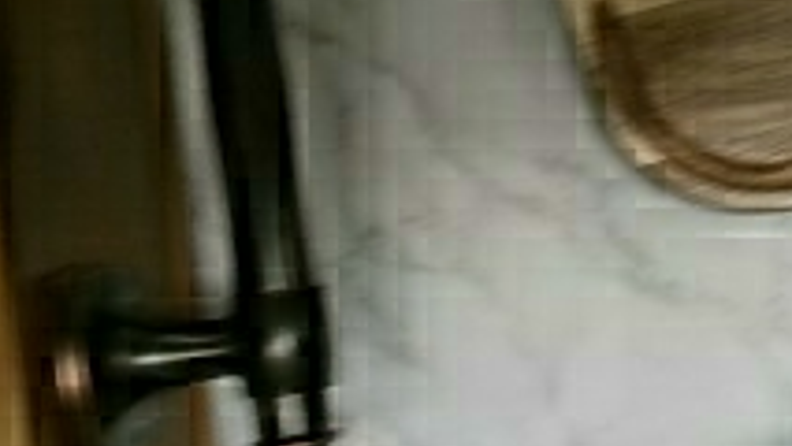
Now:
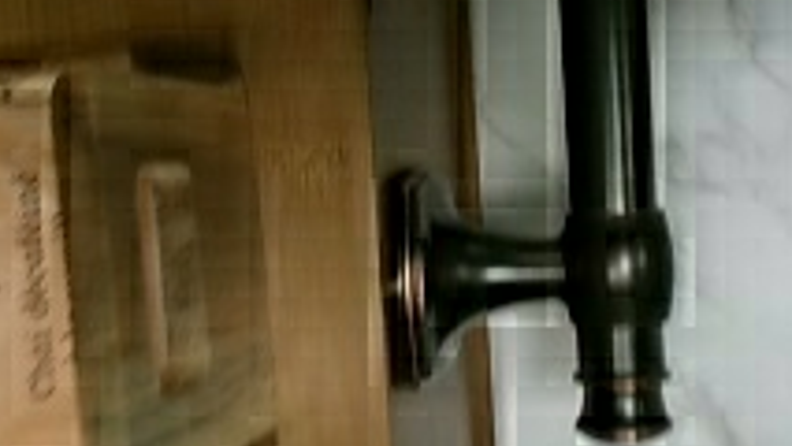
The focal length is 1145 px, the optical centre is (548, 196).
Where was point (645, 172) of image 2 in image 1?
[302, 253]
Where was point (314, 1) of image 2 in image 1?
out of view
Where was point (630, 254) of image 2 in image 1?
[293, 326]
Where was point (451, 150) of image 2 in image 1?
[157, 246]
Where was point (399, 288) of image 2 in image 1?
[60, 375]
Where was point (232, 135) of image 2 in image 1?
out of view
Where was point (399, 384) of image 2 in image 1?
out of view
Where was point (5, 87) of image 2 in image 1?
out of view
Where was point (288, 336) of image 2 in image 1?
out of view
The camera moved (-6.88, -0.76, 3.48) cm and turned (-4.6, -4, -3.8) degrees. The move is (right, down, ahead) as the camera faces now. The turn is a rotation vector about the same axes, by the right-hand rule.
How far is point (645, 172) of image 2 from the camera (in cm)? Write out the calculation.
Match in image 1: (302, 253)
Lens distortion: small
Corrected for the turn = (302, 253) rotated by (4.6, 4, 3.8) degrees = (384, 147)
Disparity in x = 384 - 645 = -261 px
Pixels from centre = 384 - 548 = -164 px
Depth = (focal length * move right - pixels from centre * move ahead) / disparity = (1145 * (-6.88) - (-164) * 3.48) / (-261) = (-7877.6 - (-570.72)) / (-261) = -7306.88 / (-261) = 28.0 cm
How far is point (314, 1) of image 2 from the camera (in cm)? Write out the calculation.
Match in image 1: out of view, so can't triangulate
Depth ~ 23.4 cm
